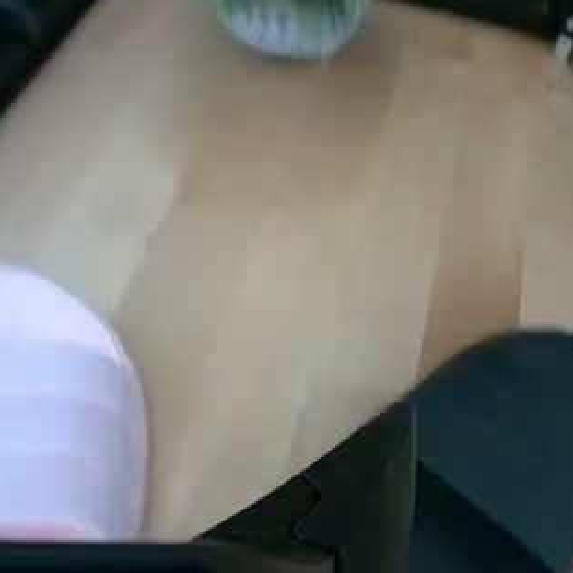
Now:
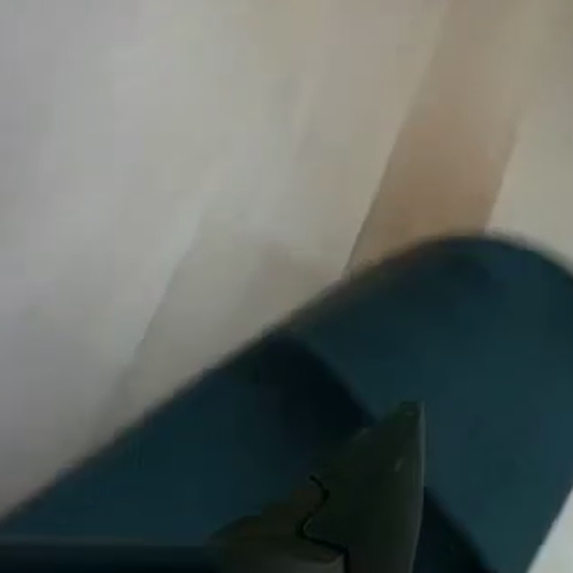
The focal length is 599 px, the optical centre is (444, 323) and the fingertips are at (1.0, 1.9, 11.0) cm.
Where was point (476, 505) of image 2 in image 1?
[527, 519]
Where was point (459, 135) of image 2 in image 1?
[480, 262]
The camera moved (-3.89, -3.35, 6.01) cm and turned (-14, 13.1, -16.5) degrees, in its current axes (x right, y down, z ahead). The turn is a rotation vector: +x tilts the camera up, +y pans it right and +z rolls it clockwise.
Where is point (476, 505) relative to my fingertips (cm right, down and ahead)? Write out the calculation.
Match in image 1: (527, 519)
Lens distortion: small
Corrected for the turn = (527, 519) rotated by (14, -13.1, 16.5) degrees = (354, 363)
Disparity in y = 363 - 505 = -142 px
Pixels from centre = 363 - 323 = 40 px
Depth = (focal length * move down - pixels from centre * move ahead) / disparity = (599 * (-3.35) - 40 * 6.01) / (-142) = (-2006.65 - 240.4) / (-142) = -2247.05 / (-142) = 15.8 cm
Right of the camera = (x - centre x) * depth / focal length = (476 - 444) * 15.8 / 599 = 0.8 cm
Down from the camera = (y - centre y) * depth / focal length = (505 - 323) * 15.8 / 599 = 4.8 cm
Offset = (right, down, depth) - fingertips = (0.8, 4.8, 15.8) - (1.0, 1.9, 11.0) = (-0.2, 2.9, 4.8) cm
Between the fingers? no
